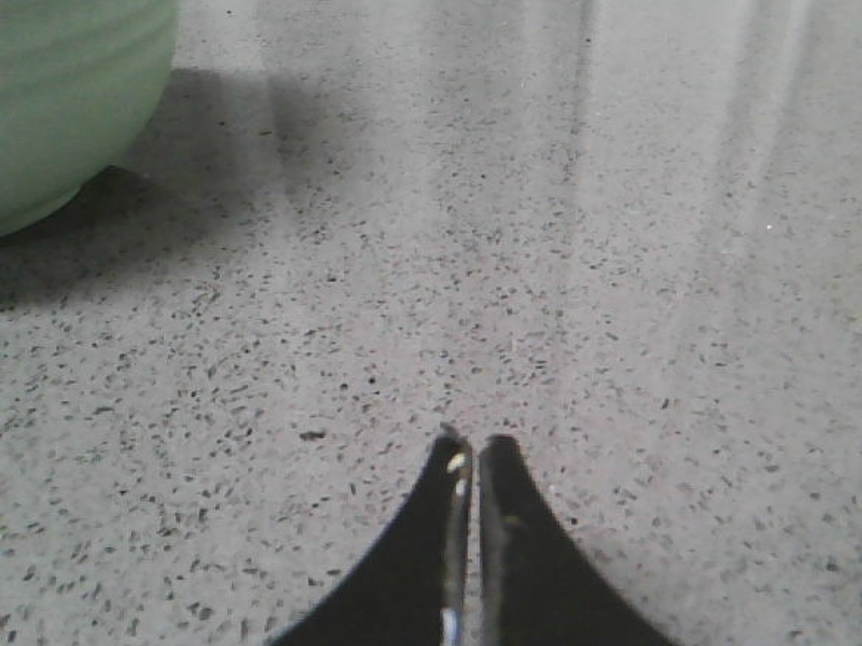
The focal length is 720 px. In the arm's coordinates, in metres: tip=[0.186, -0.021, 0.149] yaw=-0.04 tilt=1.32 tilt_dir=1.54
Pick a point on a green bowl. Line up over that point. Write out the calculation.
Green bowl: at (86, 15)
Going straight down, the gripper lands at: (490, 617)
Gap right in the image ≈ -0.103 m
Gap up in the image ≈ 0.129 m
Image right, in the arm's axes = (cos(yaw), sin(yaw)) = (cos(-0.04), sin(-0.04)) = (0.999, -0.040)
Image up, in the arm's axes = (-sin(yaw), cos(yaw)) = (0.040, 0.999)
Move = gap right * image right + gap up * image up = -0.103 * (0.999, -0.040) + 0.129 * (0.040, 0.999) = (-0.098, 0.133) m
New position = tip + move = (0.186, -0.021) + (-0.098, 0.133) = (0.088, 0.112) m
Distance to move = sqrt((-0.098)^2 + 0.133^2) = 0.165 m
Lined up before the move (within 0.02 m)? 0.165 >= 0.02, so no
